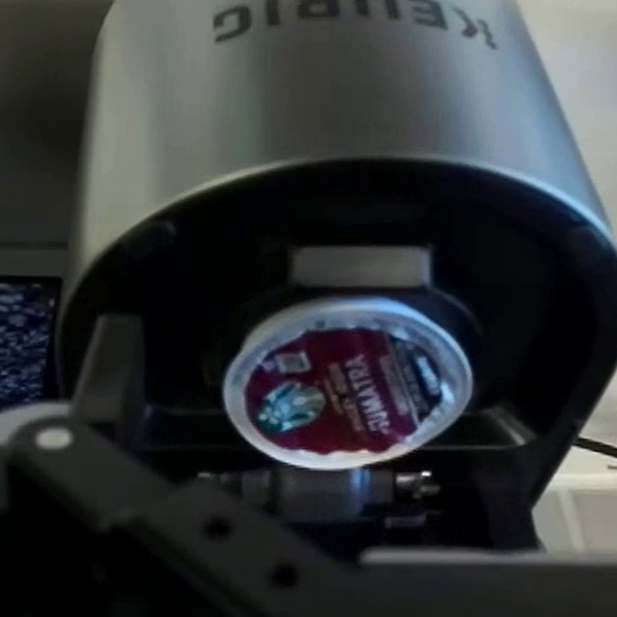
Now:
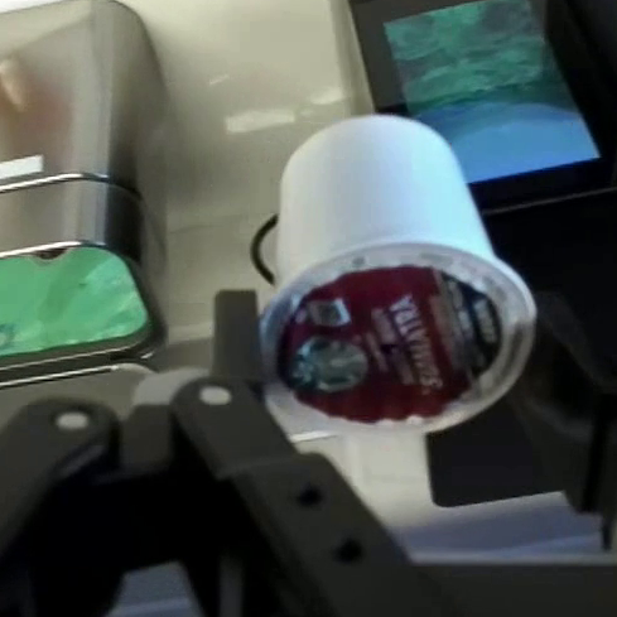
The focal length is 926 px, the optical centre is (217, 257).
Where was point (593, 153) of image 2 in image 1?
hidden
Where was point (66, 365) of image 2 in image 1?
out of view
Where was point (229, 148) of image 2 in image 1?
out of view
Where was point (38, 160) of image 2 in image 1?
out of view
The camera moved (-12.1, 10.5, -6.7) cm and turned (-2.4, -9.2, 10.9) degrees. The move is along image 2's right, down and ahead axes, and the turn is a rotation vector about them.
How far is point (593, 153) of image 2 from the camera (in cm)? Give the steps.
Same point in image 1: hidden, so can't triangulate
Depth ≈ 30.2 cm
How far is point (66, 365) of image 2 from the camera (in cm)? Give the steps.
Same point in image 1: out of view, so can't triangulate
Depth ≈ 54.9 cm
